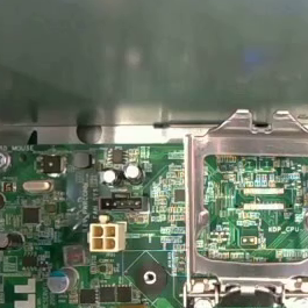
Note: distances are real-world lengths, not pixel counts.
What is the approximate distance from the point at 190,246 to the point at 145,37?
0.082 m

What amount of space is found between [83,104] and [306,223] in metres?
0.089

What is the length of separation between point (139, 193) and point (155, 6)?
9.7cm

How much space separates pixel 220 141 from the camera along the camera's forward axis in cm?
14.4

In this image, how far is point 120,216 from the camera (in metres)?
0.175

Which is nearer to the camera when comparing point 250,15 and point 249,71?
point 250,15

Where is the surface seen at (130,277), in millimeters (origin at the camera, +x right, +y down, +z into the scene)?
(-9, 46, 170)

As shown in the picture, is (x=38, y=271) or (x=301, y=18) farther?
(x=38, y=271)

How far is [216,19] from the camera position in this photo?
0.291 feet

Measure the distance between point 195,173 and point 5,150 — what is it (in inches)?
2.98

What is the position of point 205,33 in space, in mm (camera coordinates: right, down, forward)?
(11, -24, 96)

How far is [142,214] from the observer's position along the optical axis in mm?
173

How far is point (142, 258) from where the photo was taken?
0.171 m

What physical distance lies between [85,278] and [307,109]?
101 millimetres

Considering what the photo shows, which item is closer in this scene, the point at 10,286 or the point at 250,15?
the point at 250,15

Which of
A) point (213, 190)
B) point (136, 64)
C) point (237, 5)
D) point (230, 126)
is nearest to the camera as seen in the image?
point (237, 5)

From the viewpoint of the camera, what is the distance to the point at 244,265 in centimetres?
15.9

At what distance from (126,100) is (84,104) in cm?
1.5

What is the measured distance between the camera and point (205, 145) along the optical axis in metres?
0.147

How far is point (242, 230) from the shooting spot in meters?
0.167

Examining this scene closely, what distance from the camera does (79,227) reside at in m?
0.176

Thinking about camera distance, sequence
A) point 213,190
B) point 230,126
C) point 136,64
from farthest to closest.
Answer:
1. point 213,190
2. point 230,126
3. point 136,64

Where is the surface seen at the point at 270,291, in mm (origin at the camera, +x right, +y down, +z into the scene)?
(41, 49, 158)
